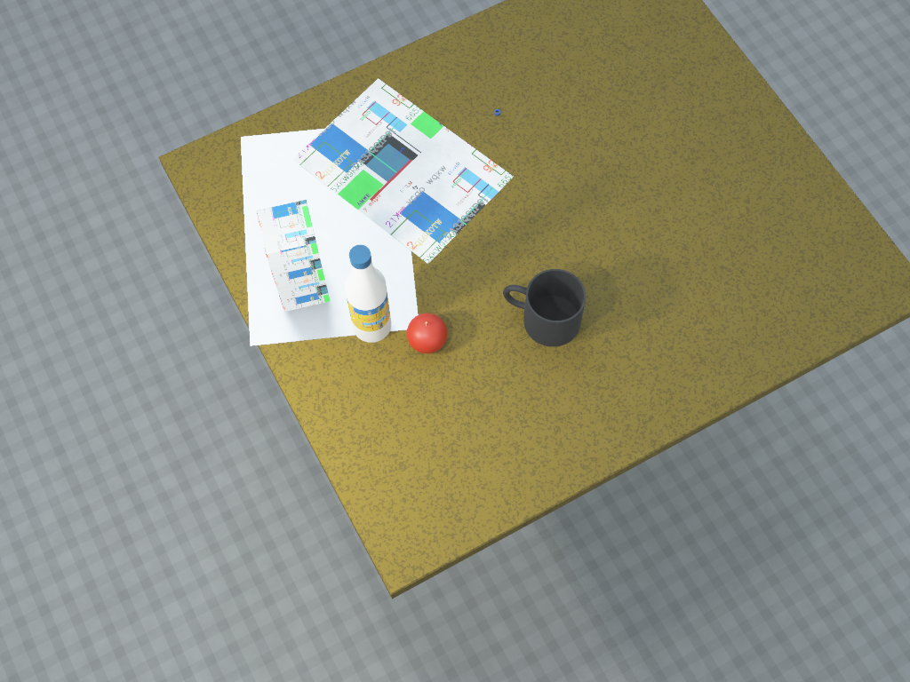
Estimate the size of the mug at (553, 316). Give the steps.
Physical size: about 11.3 cm
Endpoints: (536, 274), (565, 343)
Apparent size = sqrt((565 - 536)^2 + (343 - 274)^2) = 75 px
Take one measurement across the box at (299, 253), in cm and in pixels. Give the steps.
Physical size: about 7.2 cm
Endpoints: (268, 261), (317, 250)
Apparent size = sqrt((317 - 268)^2 + (261 - 250)^2) = 50 px
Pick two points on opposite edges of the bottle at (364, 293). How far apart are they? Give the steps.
Physical size: about 5.7 cm
Endpoints: (347, 297), (386, 289)
Apparent size = sqrt((386 - 347)^2 + (297 - 289)^2) = 40 px
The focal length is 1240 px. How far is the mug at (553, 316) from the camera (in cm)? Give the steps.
Depth = focal length * physical size / apparent size = 1240 * 11.3 / 75 = 186.8 cm
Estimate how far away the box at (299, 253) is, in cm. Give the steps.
Depth = focal length * physical size / apparent size = 1240 * 7.2 / 50 = 178.6 cm
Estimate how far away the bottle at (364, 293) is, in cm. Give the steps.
Depth = focal length * physical size / apparent size = 1240 * 5.7 / 40 = 176.7 cm
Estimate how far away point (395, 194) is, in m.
2.00
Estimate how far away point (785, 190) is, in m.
2.00
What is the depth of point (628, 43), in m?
2.12
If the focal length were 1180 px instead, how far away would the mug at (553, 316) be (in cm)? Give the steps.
Depth = focal length * physical size / apparent size = 1180 * 11.3 / 75 = 177.8 cm
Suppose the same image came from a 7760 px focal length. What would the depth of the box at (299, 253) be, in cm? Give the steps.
Depth = focal length * physical size / apparent size = 7760 * 7.2 / 50 = 1117.4 cm
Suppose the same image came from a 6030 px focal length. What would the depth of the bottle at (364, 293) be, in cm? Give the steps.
Depth = focal length * physical size / apparent size = 6030 * 5.7 / 40 = 859.3 cm
